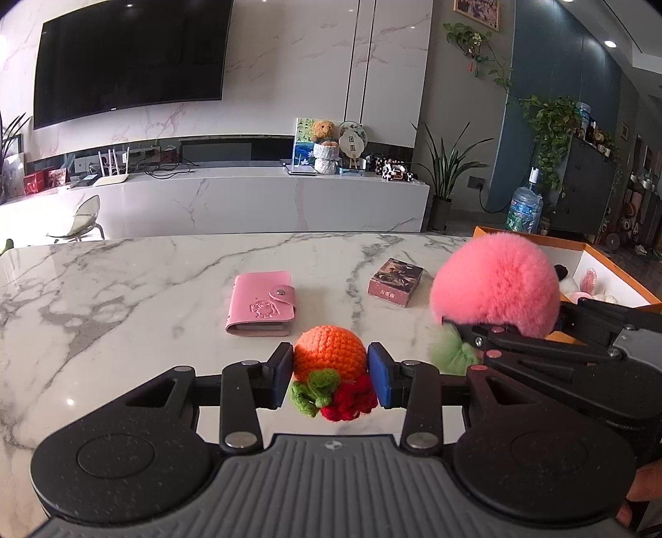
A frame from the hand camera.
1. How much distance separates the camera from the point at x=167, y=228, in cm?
140.8 centimetres
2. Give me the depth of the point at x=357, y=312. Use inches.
15.1 inches
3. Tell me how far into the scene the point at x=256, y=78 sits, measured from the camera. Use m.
1.370 metres
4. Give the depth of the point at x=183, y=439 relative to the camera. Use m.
0.056 metres
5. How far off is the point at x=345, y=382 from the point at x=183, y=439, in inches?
3.4 inches
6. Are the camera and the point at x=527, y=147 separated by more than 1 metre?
Yep
